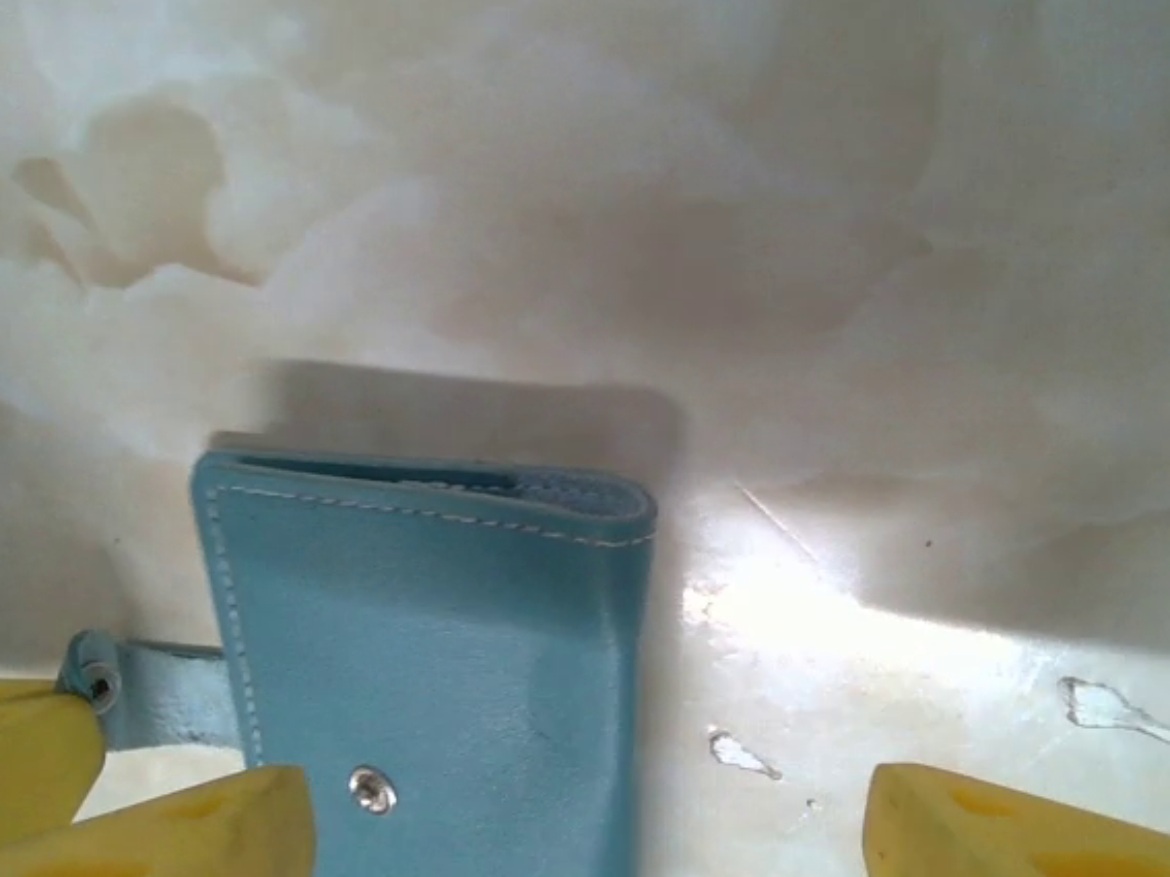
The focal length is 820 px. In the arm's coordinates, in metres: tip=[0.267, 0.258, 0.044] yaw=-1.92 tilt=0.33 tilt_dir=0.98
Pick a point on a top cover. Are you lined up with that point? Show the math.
Top cover: at (440, 696)
Spot straight below the gripper: (636, 702)
Offset right in the image ≈ -0.029 m
Offset up in the image ≈ -0.003 m
Image right, in the arm's axes = (cos(yaw), sin(yaw)) = (cos(-1.92), sin(-1.92)) = (-0.342, -0.940)
Image up, in the arm's axes = (-sin(yaw), cos(yaw)) = (0.940, -0.342)
Move = offset right × image right + offset up × image up = -0.029 × (-0.342, -0.940) + (-0.003) × (0.940, -0.342) = (0.007, 0.028) m
Goal = tip + move = (0.267, 0.258) + (0.007, 0.028) = (0.274, 0.286) m
Distance to move = √(0.007² + 0.028²) = 0.029 m
Lined up (within 0.02 m)? 0.029 ≥ 0.02, so no
